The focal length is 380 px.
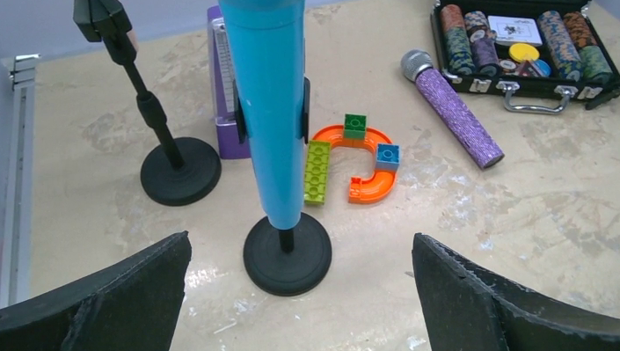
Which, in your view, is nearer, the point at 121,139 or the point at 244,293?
the point at 244,293

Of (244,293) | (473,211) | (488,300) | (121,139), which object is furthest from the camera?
(121,139)

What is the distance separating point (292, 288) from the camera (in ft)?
1.447

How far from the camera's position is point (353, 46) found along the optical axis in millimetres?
699

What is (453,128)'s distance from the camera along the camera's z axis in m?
0.567

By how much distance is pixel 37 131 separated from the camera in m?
0.585

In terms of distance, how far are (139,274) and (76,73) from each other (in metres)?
0.685

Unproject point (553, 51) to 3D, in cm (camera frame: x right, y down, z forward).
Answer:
(42.9, -21.8, 64.6)

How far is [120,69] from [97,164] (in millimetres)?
201

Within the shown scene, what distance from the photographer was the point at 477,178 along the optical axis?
1.770 ft

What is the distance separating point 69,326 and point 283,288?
14.96 inches

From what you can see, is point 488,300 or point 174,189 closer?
point 488,300

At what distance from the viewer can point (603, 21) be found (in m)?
0.752

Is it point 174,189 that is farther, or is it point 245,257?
point 174,189

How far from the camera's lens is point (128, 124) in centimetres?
59.2

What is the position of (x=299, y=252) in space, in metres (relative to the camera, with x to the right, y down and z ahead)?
(-0.013, 0.093, 0.462)

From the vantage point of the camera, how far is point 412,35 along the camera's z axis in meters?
0.718

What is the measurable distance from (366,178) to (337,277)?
0.496ft

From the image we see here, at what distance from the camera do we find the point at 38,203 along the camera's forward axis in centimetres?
51.6

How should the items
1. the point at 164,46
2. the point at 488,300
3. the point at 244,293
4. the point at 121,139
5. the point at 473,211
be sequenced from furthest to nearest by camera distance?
the point at 164,46
the point at 121,139
the point at 473,211
the point at 244,293
the point at 488,300

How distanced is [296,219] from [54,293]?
8.06 inches

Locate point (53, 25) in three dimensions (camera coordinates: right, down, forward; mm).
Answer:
(-446, -261, 664)

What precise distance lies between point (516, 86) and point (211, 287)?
0.546 m
